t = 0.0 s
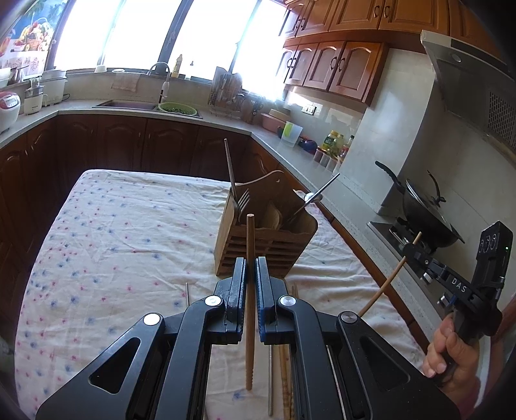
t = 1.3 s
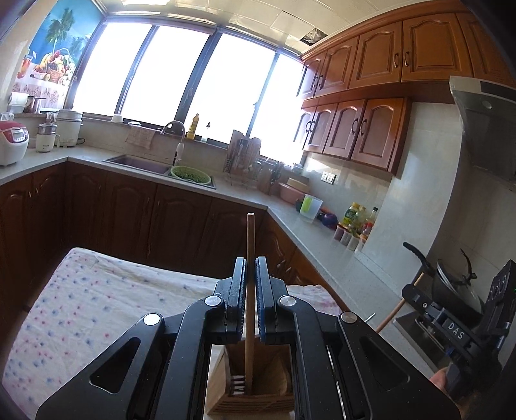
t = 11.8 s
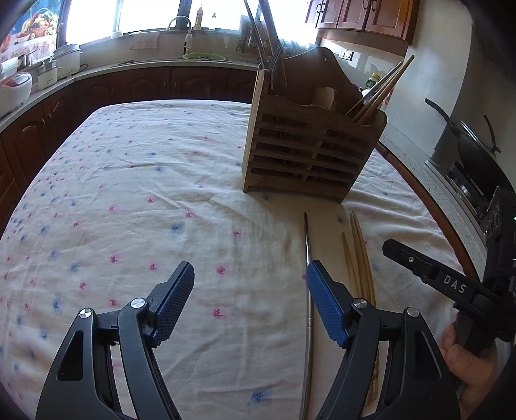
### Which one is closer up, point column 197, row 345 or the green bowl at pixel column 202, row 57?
point column 197, row 345

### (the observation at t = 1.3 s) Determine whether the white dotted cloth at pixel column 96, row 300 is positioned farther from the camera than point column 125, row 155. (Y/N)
N

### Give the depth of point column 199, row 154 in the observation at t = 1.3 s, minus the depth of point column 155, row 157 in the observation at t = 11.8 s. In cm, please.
135.2cm

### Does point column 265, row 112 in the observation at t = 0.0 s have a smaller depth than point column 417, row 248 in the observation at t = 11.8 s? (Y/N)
N

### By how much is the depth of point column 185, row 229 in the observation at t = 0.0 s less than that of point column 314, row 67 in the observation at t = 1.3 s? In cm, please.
95.9cm

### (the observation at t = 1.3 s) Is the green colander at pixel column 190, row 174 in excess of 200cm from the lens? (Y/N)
N

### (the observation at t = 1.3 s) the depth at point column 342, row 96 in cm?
105.7cm

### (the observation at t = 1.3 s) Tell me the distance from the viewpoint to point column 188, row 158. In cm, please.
158.0cm

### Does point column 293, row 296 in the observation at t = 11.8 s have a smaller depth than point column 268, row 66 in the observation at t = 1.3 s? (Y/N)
Y

